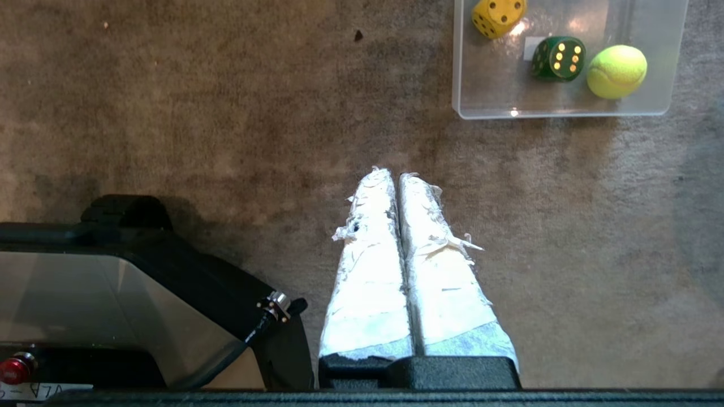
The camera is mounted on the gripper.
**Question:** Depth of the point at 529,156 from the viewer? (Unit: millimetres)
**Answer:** 550

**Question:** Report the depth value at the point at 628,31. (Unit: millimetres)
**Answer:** 503

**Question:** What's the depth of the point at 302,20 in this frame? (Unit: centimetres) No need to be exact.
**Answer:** 51

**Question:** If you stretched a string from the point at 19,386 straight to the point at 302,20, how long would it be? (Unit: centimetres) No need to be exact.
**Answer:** 53

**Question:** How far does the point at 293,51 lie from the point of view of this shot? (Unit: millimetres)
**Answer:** 517

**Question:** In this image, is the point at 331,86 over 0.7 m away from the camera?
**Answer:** no

